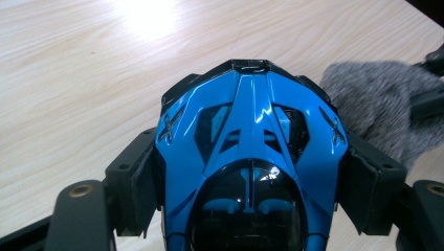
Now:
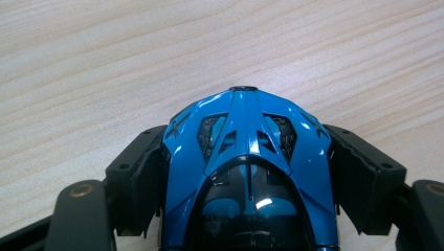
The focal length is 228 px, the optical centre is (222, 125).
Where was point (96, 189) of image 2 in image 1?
on the gripper
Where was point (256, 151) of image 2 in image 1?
moved
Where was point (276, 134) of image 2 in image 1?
moved
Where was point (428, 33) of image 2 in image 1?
hidden
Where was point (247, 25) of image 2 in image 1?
[84, 164]
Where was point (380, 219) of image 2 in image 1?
on the gripper
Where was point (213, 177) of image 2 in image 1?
moved
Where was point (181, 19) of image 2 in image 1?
[40, 167]
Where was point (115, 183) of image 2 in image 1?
on the gripper
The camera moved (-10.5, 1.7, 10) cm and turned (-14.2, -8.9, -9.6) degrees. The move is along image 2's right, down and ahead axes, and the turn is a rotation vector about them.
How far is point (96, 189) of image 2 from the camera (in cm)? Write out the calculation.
Same point in image 1: it moves with the camera, so can't triangulate
Estimated depth ≈ 6.2 cm
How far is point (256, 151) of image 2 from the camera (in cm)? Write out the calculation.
Same point in image 1: it moved, so can't triangulate
Estimated depth ≈ 7.1 cm
